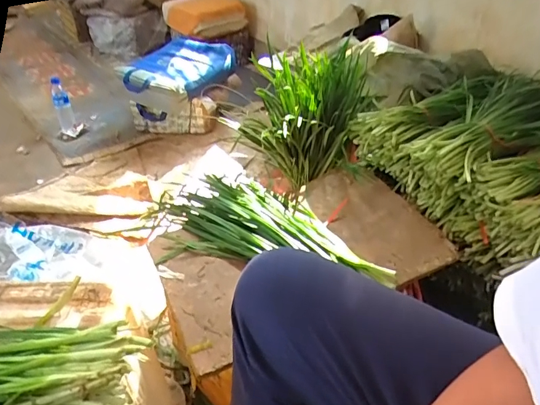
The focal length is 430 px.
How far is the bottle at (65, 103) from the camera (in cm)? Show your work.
Edge pixels: (50, 78), (79, 133)
Real span ~ 25.1 cm
Span in the image = sqrt((79 - 50)**2 + (133 - 78)**2) = 62 px
Distance from the camera = focal length * real span / span in the image = 430 * 25.1 / 62 = 174.1 cm
